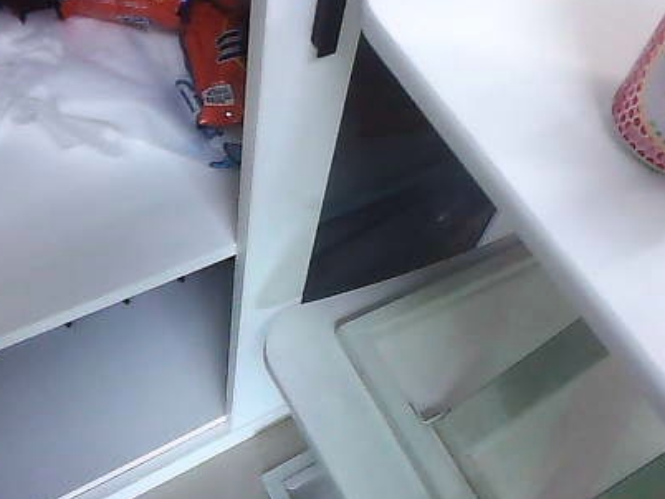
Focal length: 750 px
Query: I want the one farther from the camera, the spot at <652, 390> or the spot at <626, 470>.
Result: the spot at <626, 470>
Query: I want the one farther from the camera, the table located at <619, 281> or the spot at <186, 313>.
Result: the spot at <186, 313>
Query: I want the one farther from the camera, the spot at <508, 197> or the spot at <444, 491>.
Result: the spot at <444, 491>
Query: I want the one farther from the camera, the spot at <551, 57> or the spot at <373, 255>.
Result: the spot at <373, 255>
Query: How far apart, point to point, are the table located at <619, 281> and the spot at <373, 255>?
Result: 18.7 inches
